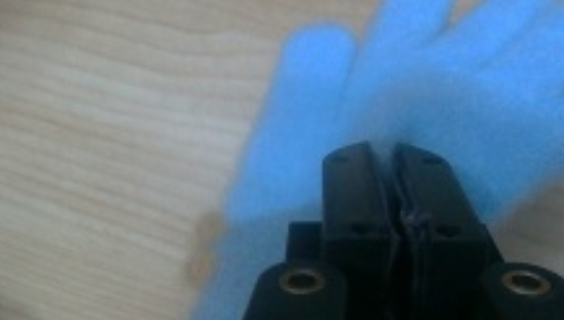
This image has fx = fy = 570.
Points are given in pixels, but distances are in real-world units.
* **point-to-point distance the spot at <320, 274>–the spot at <45, 279>:** 4.7 inches
* **the spot at <45, 279> compared to the spot at <45, 141>, nearer:** the spot at <45, 279>
* **measured depth of the spot at <209, 230>:** 6.4 inches
* **more remote of the spot at <320, 274> and the spot at <157, 261>:** the spot at <157, 261>
* **distance camera to the spot at <185, 154>:** 7.0 inches
* **camera range to the spot at <92, 22>:** 8.6 inches
